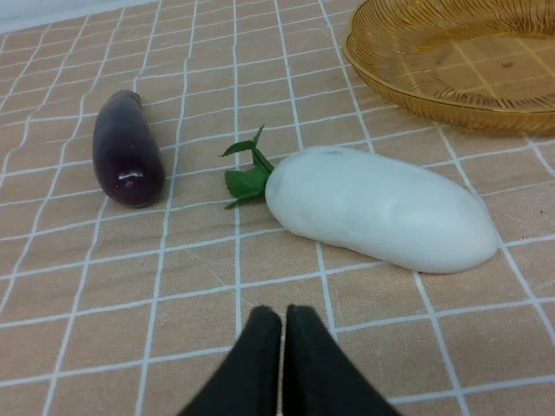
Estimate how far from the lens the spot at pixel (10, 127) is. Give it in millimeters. 474
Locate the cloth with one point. (13, 259)
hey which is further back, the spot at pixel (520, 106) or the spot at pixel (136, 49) spot at pixel (136, 49)
